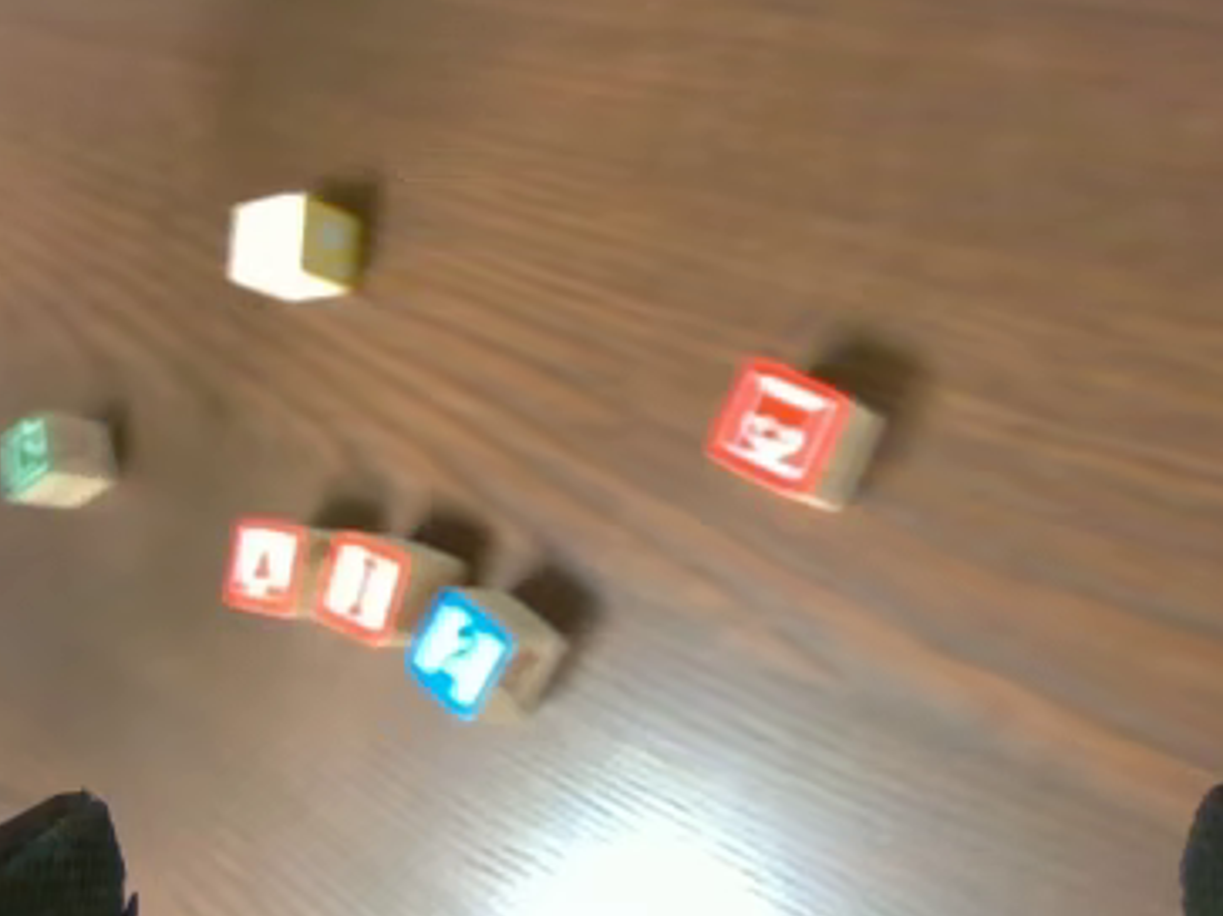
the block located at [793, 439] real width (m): 0.031
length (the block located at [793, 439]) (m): 0.043
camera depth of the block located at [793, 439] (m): 0.285
